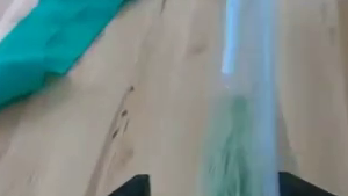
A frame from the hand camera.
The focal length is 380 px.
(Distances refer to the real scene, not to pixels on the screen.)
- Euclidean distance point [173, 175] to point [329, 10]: 22.1 centimeters
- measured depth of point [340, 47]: 32.6 centimeters
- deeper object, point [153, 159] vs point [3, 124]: Point [3, 124]
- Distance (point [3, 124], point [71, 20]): 13.6 centimeters
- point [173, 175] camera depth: 27.1 centimeters
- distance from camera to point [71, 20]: 40.3 centimeters
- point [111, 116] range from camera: 31.5 centimeters
